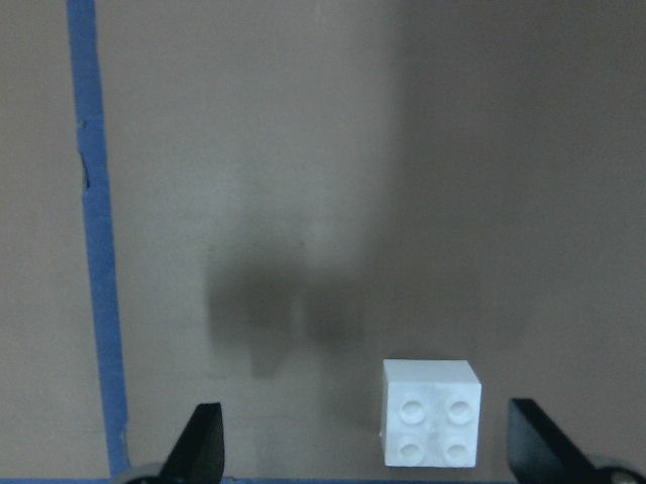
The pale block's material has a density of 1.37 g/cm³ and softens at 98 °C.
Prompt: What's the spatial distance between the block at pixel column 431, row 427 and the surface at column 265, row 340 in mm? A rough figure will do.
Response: 67 millimetres.

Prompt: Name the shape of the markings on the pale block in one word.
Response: Circles

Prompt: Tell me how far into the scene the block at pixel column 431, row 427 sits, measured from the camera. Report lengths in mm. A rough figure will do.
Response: 159 millimetres.

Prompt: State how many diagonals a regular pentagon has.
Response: Five diagonals

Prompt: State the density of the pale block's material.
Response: 1.37 g/cm³

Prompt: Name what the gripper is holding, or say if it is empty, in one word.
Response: Nothing

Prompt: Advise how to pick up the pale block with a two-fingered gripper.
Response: Center the fingers on opposite sides of the block and close them gently before lifting.

